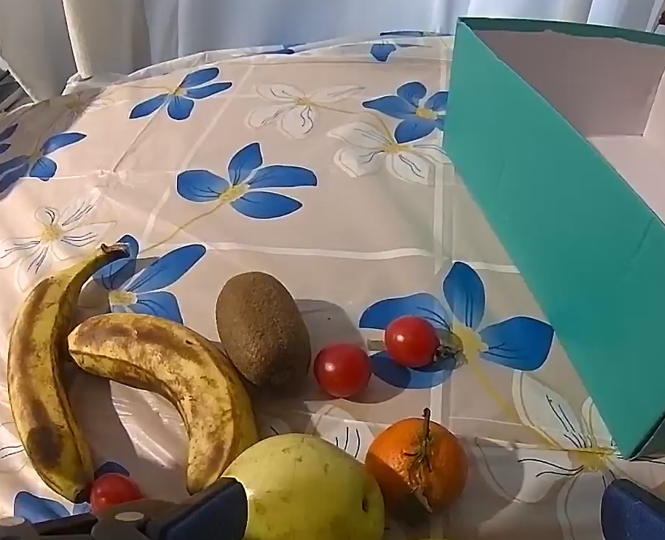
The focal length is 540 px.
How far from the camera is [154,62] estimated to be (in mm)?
642

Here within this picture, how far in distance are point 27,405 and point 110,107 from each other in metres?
0.382

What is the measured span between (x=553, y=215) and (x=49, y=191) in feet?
1.301

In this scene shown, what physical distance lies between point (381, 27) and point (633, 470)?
0.588 meters

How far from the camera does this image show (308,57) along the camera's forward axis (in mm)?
564

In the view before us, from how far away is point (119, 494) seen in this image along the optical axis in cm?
21.1

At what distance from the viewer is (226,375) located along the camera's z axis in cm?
24.0

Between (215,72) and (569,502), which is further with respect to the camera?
(215,72)

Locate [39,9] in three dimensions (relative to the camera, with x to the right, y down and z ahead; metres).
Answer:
(-0.377, -0.337, 0.556)

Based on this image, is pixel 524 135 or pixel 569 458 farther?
pixel 524 135

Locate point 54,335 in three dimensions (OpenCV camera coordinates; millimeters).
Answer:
(-159, 31, 279)

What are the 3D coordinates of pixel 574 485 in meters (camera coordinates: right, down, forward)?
(0.111, 0.098, 0.219)

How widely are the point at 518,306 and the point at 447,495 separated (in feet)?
0.454

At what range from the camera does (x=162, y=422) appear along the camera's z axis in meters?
0.260

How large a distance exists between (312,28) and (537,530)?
0.611m

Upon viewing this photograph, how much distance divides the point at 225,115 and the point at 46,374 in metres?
0.304

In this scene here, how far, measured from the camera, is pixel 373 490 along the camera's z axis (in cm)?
18.8

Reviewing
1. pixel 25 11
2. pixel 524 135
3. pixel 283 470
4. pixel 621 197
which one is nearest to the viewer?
pixel 283 470

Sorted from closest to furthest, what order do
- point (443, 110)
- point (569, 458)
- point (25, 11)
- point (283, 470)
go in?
point (283, 470) < point (569, 458) < point (443, 110) < point (25, 11)

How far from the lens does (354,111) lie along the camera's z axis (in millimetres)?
471

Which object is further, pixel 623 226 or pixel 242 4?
pixel 242 4

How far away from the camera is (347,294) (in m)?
0.313

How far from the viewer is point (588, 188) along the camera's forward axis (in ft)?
0.749
